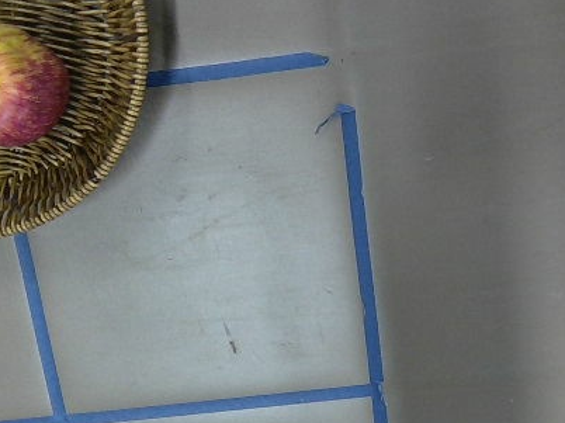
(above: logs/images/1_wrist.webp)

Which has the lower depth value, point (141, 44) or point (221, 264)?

Point (141, 44) is in front.

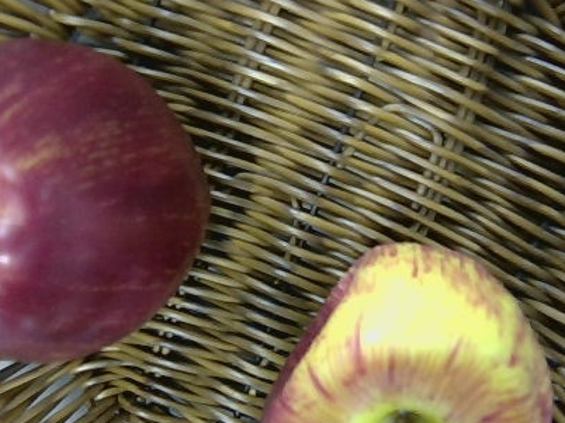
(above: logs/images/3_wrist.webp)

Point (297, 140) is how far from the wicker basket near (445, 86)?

Close to 4.8 centimeters.

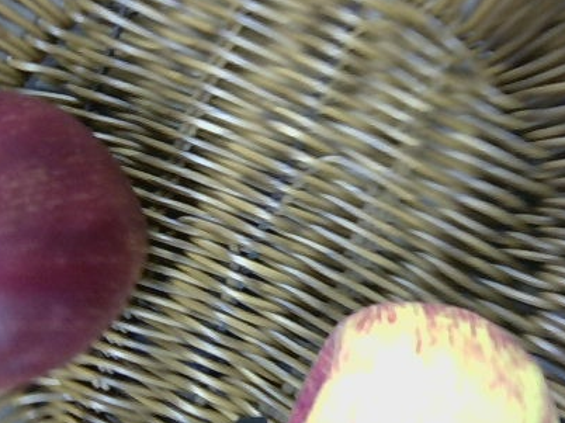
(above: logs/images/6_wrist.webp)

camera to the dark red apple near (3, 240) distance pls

It's roughly 14.5 centimeters from the lens.

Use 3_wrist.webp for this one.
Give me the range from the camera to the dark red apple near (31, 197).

Roughly 13.0 centimeters.

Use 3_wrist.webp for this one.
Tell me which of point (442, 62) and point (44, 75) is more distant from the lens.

Point (442, 62) is the farther one.

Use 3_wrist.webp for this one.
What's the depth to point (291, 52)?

19.8 centimeters.

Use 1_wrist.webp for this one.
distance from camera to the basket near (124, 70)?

It's roughly 43.2 centimeters from the lens.

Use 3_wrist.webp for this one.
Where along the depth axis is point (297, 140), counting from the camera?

Estimated at 20.3 centimeters.

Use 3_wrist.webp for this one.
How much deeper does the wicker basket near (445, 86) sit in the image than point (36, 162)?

The gap is 6.3 centimeters.

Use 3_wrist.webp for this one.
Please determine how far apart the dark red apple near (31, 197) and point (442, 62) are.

~12.2 centimeters

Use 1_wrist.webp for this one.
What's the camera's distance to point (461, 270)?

The depth is 45.5 centimeters.

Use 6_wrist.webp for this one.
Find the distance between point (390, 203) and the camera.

20.6 centimeters from the camera.

